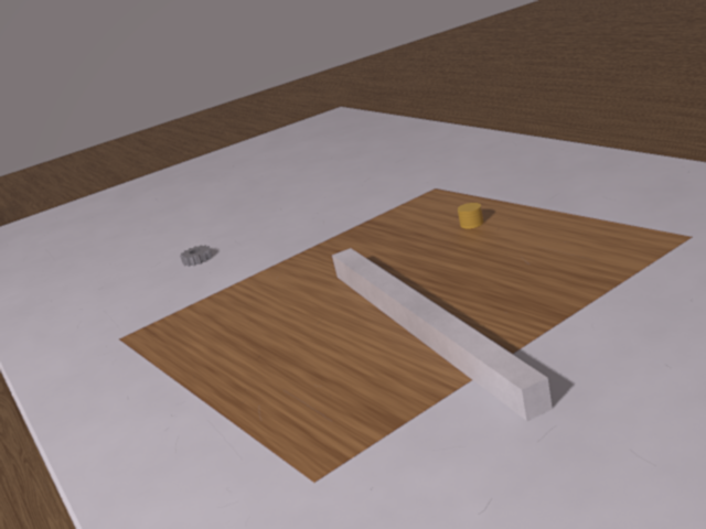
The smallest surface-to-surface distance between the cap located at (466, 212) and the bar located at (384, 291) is 0.109 metres.
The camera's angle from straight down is 67 deg.
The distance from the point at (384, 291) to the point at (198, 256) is 0.260 metres.
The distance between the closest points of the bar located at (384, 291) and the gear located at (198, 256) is 0.167 metres.
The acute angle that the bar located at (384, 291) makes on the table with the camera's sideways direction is 66 deg.
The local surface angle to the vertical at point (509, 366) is 90 deg.
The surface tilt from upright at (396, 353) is 90 deg.
